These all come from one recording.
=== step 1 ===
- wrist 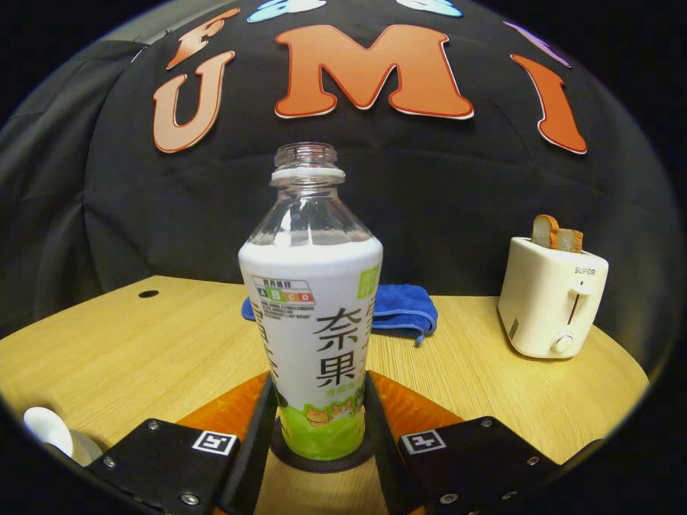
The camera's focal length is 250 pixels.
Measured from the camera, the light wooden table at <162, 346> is 256 mm away.
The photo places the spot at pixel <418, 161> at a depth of 375 mm.
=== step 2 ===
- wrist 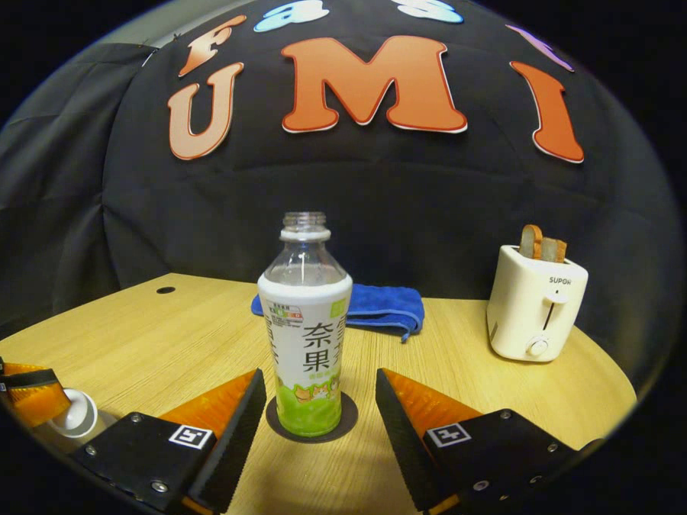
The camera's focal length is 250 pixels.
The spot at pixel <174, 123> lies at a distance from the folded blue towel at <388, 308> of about 784 mm.
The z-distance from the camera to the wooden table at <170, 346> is 287 mm.
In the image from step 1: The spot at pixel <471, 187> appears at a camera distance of 370 mm.
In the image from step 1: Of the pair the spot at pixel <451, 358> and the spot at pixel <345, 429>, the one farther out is the spot at pixel <451, 358>.
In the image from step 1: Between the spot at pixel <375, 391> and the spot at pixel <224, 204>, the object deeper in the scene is the spot at pixel <224, 204>.
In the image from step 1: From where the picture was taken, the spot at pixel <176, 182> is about 462 mm away.
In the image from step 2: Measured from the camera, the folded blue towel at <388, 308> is 398 mm away.
